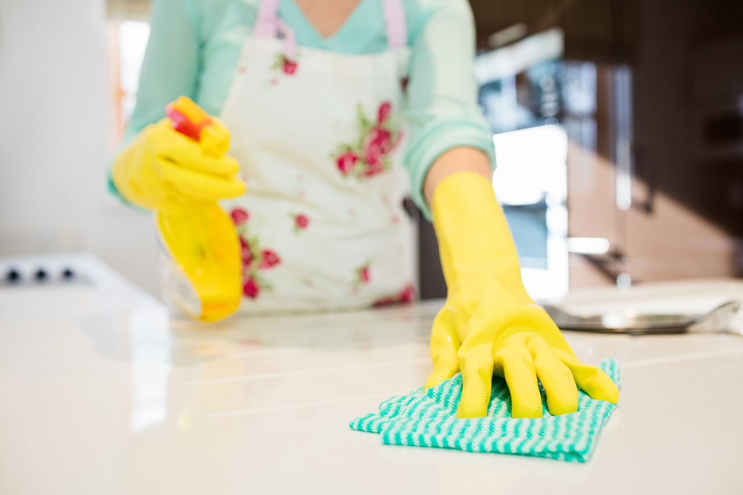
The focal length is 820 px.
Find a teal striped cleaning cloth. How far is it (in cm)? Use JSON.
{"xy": [491, 428], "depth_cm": 58.2}
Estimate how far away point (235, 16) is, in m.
1.019
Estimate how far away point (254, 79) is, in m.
1.036
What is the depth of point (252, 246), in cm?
109.6
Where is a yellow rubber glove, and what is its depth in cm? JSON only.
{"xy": [497, 314], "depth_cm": 70.3}
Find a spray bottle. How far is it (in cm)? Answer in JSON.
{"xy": [199, 232], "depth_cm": 93.4}
